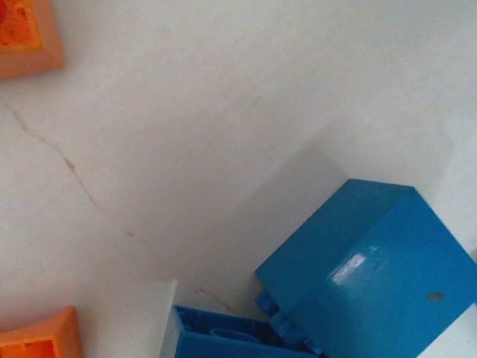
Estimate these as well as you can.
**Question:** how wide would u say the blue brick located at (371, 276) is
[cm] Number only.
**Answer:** 3.8

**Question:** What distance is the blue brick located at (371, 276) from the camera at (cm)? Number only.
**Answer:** 8.8

